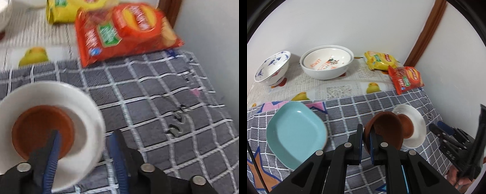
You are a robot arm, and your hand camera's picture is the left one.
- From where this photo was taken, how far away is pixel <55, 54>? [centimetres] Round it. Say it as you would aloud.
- Twenty-nine centimetres.
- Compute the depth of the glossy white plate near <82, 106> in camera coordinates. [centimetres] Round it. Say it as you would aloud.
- Nineteen centimetres.
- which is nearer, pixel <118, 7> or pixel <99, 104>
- Pixel <99, 104>.
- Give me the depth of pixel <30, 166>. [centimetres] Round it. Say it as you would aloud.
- Seven centimetres.
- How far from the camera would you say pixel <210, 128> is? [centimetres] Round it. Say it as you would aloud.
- Twenty-five centimetres.
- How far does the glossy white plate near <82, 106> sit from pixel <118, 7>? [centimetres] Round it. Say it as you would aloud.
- Twenty-one centimetres.
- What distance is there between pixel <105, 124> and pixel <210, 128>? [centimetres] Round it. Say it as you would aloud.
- Sixteen centimetres.
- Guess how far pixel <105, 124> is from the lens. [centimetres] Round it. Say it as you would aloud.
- Twenty-three centimetres.
